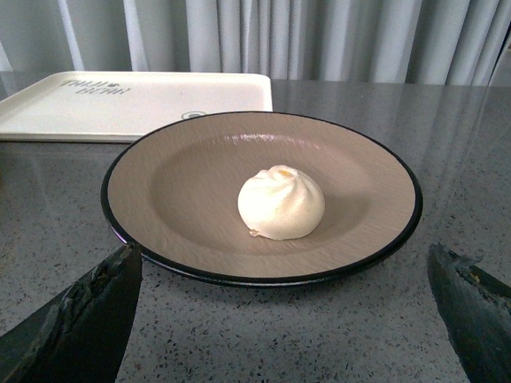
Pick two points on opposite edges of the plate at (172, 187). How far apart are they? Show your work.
Physical size: about 20.5 cm
Edge pixels: (102, 192), (421, 206)
Size in the image = sqrt((421 - 102)^2 + (206 - 192)^2) = 319 px
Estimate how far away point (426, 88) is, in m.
0.616
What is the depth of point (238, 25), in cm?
61.5
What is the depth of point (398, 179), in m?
0.256
